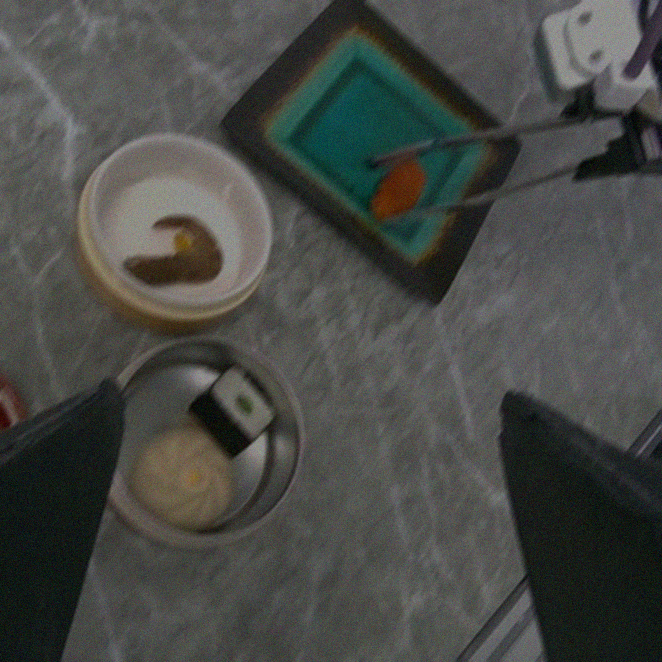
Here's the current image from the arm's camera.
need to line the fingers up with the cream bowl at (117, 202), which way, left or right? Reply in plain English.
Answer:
It's left for the cream bowl at (117, 202).
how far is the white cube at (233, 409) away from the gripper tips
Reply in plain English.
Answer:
approx 23.8 cm
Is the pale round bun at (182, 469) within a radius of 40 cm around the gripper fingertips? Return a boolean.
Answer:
True
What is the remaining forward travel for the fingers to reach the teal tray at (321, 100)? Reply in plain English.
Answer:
About 38.7 cm along the axis.
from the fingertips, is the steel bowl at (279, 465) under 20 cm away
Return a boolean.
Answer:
False
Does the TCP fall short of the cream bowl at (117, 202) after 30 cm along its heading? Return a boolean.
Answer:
False
